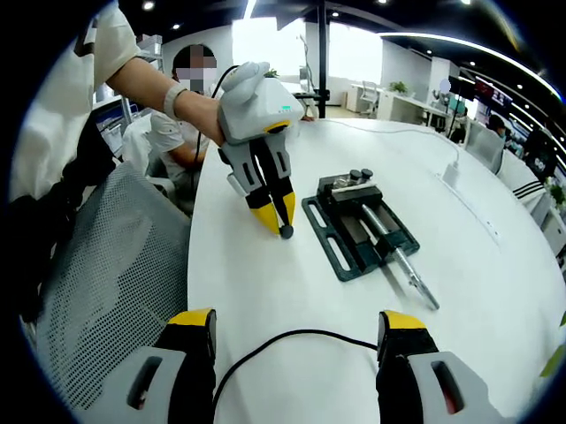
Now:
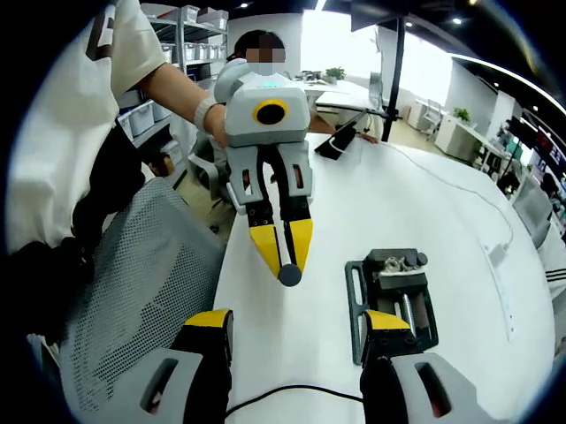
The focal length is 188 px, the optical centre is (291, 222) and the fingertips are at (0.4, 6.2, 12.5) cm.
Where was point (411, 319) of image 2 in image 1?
[379, 221]
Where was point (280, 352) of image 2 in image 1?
[270, 302]
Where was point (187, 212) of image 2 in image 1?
[154, 191]
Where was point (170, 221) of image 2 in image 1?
[140, 199]
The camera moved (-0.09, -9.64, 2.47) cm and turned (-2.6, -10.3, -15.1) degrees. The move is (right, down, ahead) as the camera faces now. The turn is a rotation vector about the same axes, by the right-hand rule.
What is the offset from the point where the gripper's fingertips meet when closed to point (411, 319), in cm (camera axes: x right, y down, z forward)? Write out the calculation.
Match in image 1: (379, 221)
Lens distortion: too large to triangulate
Estimated depth ≈ 17.1 cm
Right of the camera ≈ 14.6 cm
Down from the camera ≈ 11.7 cm
Offset = (right, down, depth) - fingertips = (14.6, 11.7, 17.1) - (0.4, 6.2, 12.5) = (14.2, 5.5, 4.6) cm
Between the fingers? no
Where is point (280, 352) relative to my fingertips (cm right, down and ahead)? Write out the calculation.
Match in image 1: (270, 302)
Lens distortion: too large to triangulate
Estimated depth ≈ 18.7 cm
Right of the camera ≈ -1.3 cm
Down from the camera ≈ 15.7 cm
Offset = (right, down, depth) - fingertips = (-1.3, 15.7, 18.7) - (0.4, 6.2, 12.5) = (-1.7, 9.5, 6.2) cm
Between the fingers? no
